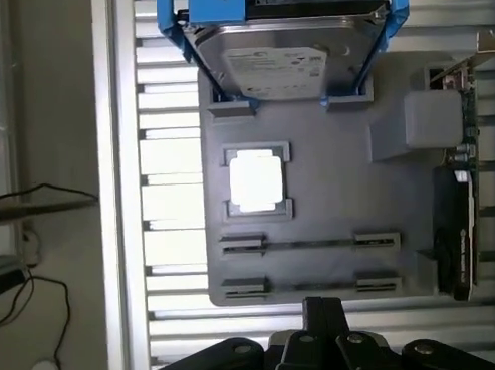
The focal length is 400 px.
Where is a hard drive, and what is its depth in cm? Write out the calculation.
Location: (283, 43)
Opposite edges: (175, 44), (392, 36)
Span in pixels = √((392 - 175)² + (44 - 36)²) = 217 px
Physical span ≈ 11.2 cm
Depth = focal length · physical span / span in pixels = 400 · 11.2 / 217 = 20.6 cm
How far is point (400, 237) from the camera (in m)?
0.31
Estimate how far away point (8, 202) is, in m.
0.46
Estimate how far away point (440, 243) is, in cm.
29.5
